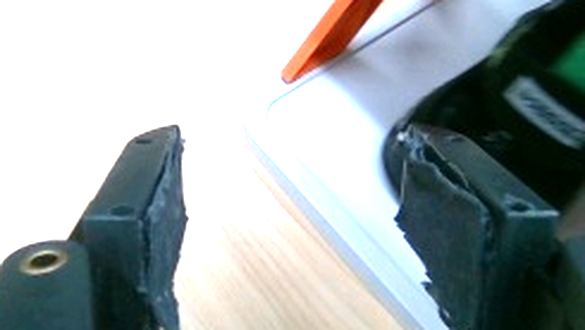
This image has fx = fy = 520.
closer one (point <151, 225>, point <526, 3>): Point <151, 225>.
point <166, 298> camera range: 8.1 cm.
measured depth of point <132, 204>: 7.3 cm.
